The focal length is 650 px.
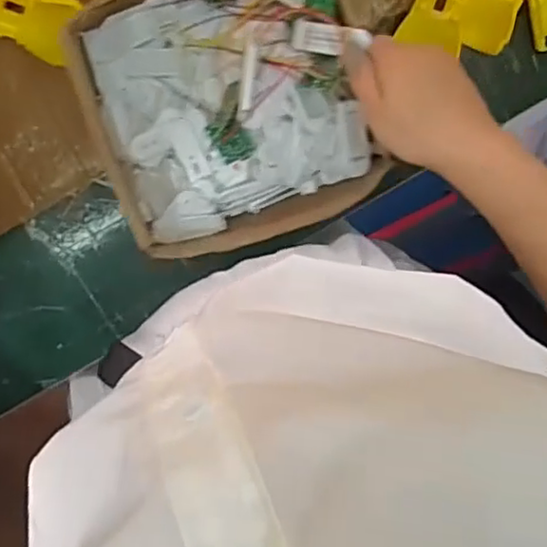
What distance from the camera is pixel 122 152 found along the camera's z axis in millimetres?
492

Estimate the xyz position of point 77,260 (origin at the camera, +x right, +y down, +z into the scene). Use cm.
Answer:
(-16.0, -1.2, 52.9)

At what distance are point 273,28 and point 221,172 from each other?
112 mm

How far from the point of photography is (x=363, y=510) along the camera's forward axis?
0.198 m

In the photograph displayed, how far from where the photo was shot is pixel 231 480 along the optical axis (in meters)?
0.215

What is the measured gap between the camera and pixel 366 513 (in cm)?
19.7

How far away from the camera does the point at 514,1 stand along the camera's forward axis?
1.634 feet

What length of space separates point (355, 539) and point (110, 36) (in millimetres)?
409

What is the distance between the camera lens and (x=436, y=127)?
0.391m

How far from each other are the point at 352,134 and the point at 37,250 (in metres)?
0.266

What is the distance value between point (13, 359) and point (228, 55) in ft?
0.979

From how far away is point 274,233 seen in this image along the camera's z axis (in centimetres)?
48.7

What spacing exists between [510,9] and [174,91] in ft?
0.882

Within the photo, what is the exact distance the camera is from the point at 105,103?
48.6 cm

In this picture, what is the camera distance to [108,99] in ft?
1.600

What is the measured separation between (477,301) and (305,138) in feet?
0.637

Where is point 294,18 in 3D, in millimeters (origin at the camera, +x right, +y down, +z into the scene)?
(15, -183, 454)

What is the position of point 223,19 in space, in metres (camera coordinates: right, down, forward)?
(-0.038, -0.191, 0.475)
